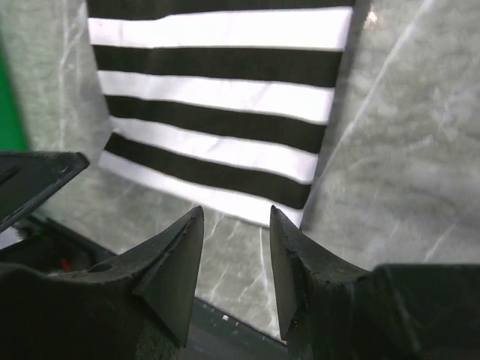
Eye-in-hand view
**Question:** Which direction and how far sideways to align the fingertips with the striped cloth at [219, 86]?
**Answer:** 13 millimetres to the left.

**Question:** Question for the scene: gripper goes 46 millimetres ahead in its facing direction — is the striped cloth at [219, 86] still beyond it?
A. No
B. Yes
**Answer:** B.

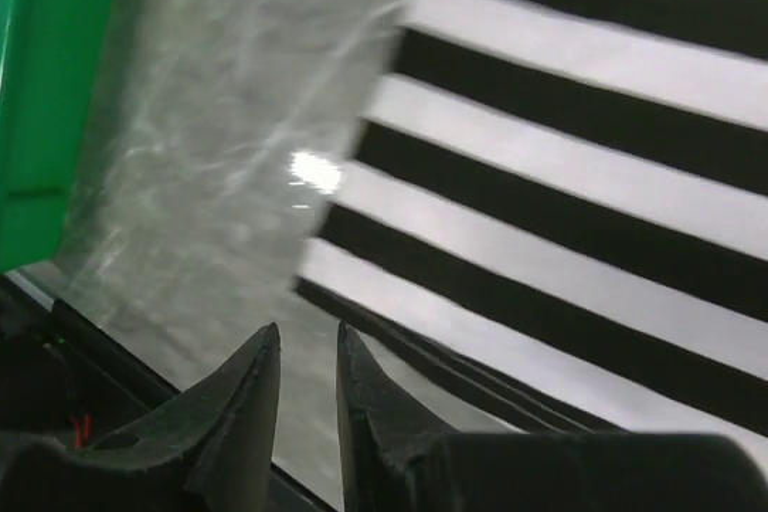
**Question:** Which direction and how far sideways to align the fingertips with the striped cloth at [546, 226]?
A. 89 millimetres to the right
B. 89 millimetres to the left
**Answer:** A.

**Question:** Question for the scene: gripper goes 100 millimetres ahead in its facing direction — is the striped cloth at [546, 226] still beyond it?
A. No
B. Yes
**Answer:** A.

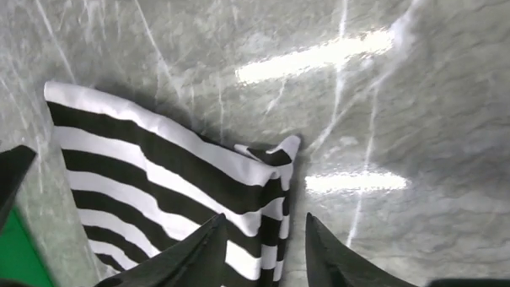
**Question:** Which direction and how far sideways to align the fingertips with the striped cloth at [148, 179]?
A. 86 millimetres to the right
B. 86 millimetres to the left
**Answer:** B.

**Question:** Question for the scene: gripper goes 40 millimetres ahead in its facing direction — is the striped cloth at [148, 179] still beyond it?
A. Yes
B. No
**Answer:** A.

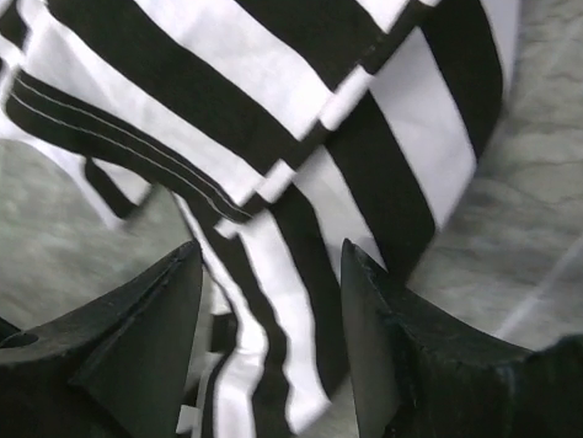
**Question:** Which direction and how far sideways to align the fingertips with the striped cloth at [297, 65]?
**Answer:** 8 millimetres to the right.

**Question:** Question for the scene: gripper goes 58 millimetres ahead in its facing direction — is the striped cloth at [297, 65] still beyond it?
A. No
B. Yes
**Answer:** A.

